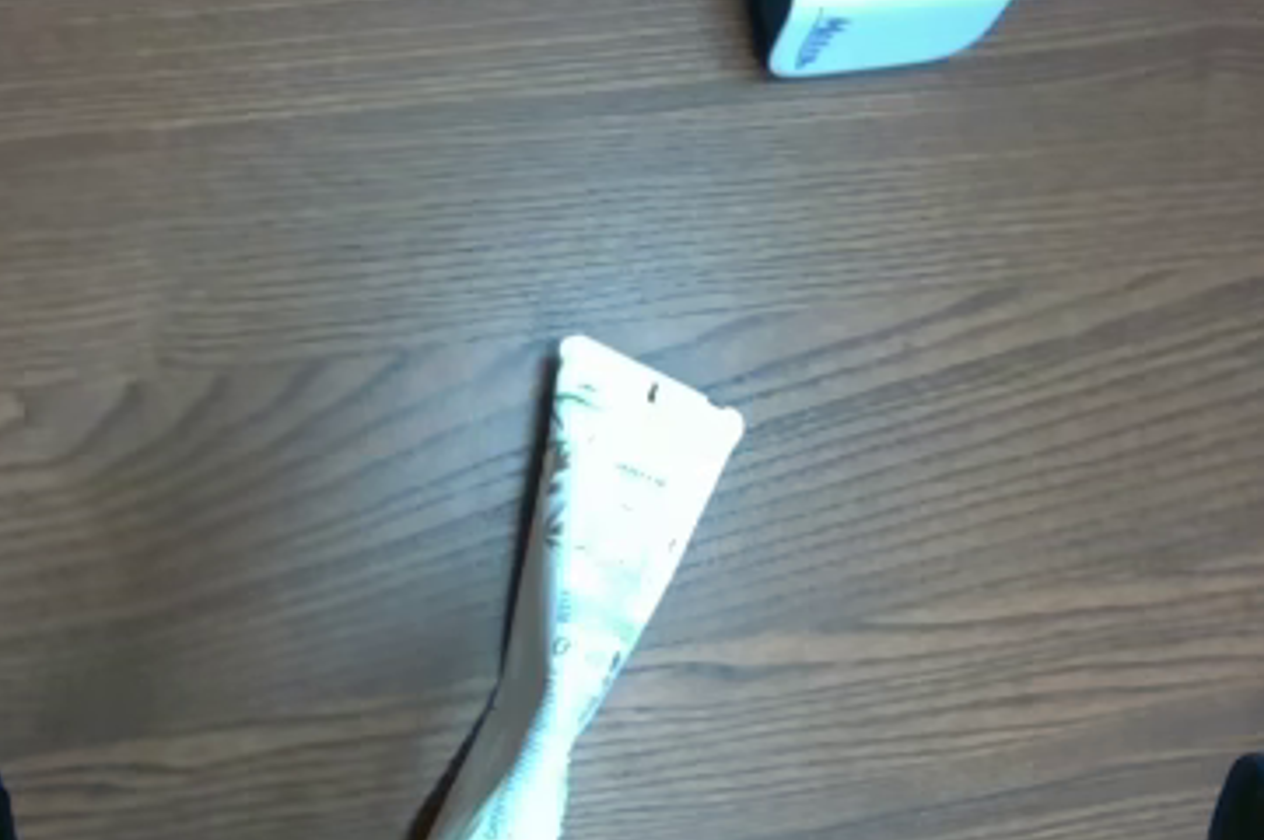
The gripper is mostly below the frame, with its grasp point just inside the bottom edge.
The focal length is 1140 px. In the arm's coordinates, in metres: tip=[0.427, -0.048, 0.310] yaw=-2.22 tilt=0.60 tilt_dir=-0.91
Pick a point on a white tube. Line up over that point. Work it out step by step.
White tube: pixel (642, 435)
Where the gripper would land: (430, 612)
Gap right in the image ≈ 0.070 m
Gap up in the image ≈ 0.062 m
Image right, in the arm's axes = (cos(yaw), sin(yaw)) = (cos(-2.22), sin(-2.22)) = (-0.605, -0.797)
Image up, in the arm's axes = (-sin(yaw), cos(yaw)) = (0.797, -0.605)
Move = gap right * image right + gap up * image up = 0.070 * (-0.605, -0.797) + 0.062 * (0.797, -0.605) = (0.007, -0.093) m
New position = tip + move = (0.427, -0.048) + (0.007, -0.093) = (0.434, -0.141) m
Distance to move = sqrt(0.007^2 + (-0.093)^2) = 0.093 m
Already lined up (within 0.02 m)? 0.093 >= 0.02, so no
